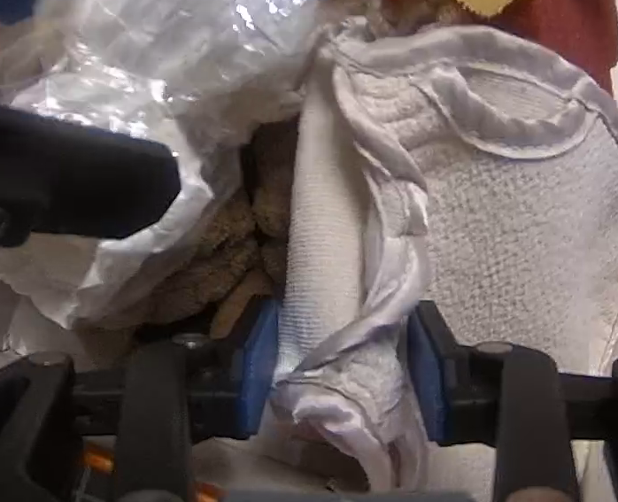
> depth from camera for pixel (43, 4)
14.3 centimeters.
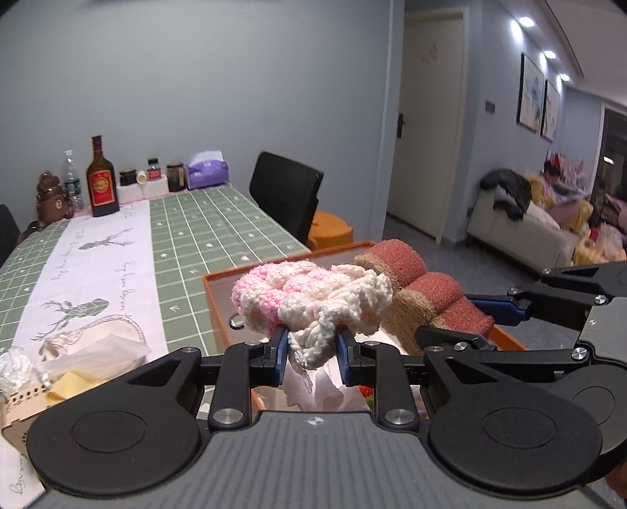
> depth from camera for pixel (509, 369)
9.4 centimeters.
